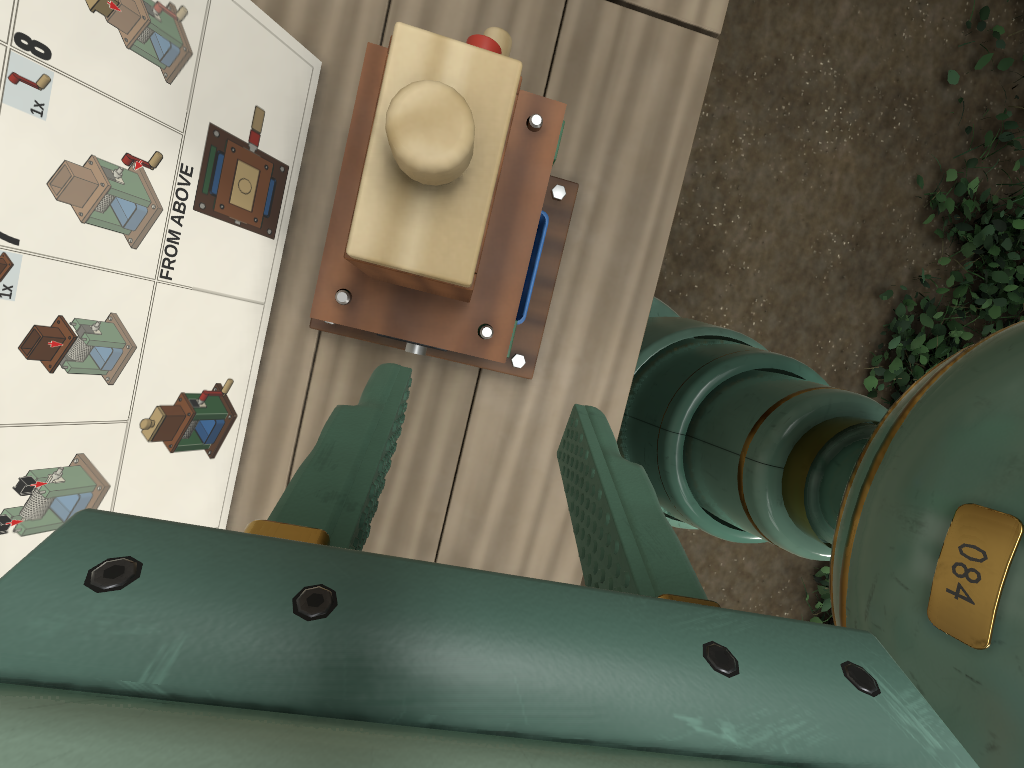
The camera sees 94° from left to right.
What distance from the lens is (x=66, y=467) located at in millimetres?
312

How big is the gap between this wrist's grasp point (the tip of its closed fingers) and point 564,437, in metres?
0.026

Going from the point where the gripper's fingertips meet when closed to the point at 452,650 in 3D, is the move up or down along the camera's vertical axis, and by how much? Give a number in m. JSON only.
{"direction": "down", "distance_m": 0.020}

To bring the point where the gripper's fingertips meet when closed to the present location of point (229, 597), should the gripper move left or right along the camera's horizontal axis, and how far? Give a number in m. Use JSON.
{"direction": "left", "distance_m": 0.023}

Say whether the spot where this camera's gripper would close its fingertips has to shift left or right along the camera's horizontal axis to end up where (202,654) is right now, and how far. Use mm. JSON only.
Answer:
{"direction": "left", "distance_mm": 22}

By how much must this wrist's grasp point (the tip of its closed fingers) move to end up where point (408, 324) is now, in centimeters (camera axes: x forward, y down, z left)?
(13.0, -4.4, 5.3)

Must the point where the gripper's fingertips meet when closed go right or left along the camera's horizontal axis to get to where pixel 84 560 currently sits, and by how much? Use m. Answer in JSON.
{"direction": "left", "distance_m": 0.038}

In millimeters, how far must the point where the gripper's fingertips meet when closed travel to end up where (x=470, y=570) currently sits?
90

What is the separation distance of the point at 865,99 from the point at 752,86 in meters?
0.316

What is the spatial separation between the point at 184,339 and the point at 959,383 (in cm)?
49.0

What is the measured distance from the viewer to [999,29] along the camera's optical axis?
1.271 metres

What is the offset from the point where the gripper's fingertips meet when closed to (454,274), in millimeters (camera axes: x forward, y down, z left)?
(53, -56, 17)

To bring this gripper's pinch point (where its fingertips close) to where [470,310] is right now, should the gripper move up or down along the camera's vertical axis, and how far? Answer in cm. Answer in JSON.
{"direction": "up", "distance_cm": 5.3}

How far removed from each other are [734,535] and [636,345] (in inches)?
11.89

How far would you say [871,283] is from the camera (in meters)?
1.306

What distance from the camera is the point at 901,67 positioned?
126.1 cm

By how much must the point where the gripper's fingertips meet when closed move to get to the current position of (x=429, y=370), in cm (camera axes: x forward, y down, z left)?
(29.2, -2.2, 6.9)

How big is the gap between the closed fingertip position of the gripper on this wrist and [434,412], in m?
0.304

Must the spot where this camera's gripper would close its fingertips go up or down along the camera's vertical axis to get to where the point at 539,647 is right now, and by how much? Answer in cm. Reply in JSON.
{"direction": "down", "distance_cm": 2.2}

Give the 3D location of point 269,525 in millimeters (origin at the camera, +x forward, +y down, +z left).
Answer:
(73, 22, 37)
